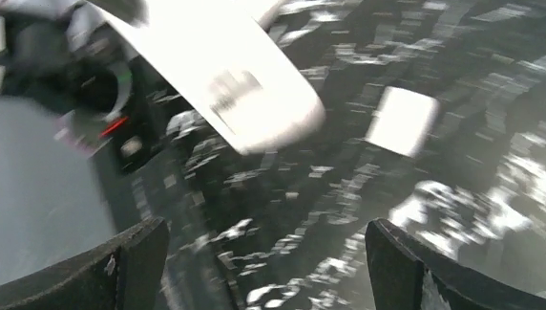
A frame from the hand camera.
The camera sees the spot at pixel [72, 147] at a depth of five hundred fifty-three millimetres.
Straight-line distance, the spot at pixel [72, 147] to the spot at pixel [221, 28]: four hundred eighty-eight millimetres.
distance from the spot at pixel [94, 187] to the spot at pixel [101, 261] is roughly four hundred fifty-six millimetres
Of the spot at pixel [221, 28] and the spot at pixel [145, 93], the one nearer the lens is the spot at pixel [221, 28].
